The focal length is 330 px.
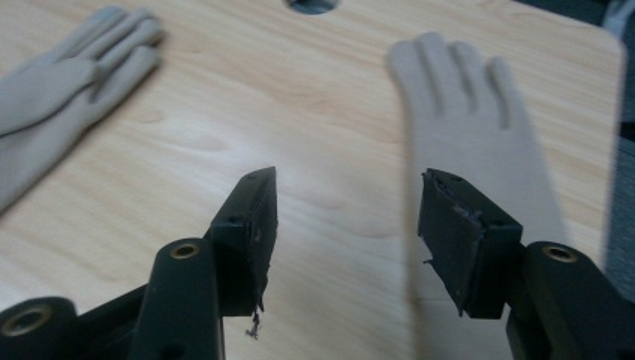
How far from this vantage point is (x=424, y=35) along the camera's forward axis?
0.812ft

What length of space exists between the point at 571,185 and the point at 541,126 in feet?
0.15

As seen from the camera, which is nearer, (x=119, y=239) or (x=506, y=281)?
(x=506, y=281)

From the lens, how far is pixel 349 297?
16.7 centimetres

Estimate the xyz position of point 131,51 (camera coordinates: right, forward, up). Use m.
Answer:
(-0.132, 0.230, 0.091)

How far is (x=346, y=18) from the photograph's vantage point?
0.27 metres

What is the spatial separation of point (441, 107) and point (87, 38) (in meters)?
0.24

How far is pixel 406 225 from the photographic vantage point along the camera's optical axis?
186 mm

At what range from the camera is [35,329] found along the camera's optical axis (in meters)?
0.05

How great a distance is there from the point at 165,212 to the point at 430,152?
158mm

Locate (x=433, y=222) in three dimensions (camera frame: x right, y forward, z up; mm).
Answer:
(32, 90, -12)

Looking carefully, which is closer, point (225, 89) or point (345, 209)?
point (345, 209)

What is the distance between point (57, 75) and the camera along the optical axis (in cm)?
20.3

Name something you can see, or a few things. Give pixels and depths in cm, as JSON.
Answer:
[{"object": "worktop", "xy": [226, 122], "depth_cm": 21.8}]

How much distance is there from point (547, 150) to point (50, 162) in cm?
31.6

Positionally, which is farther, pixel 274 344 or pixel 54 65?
pixel 54 65

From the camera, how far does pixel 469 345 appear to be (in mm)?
149

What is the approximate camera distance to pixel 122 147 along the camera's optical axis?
0.21 m
